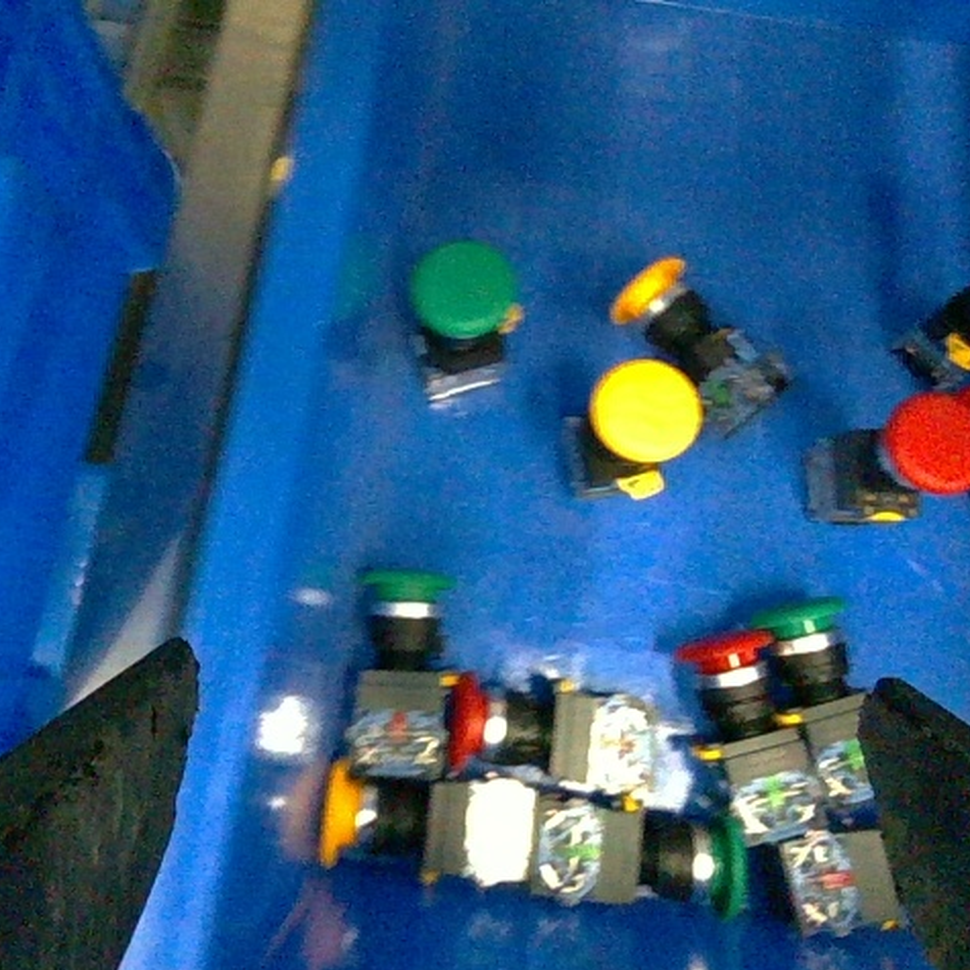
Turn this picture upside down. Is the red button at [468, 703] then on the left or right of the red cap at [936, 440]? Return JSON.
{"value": "right"}

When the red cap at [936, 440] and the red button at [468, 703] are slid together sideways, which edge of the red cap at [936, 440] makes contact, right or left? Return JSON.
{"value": "left"}

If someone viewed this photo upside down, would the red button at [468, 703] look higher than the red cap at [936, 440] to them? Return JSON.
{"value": "yes"}

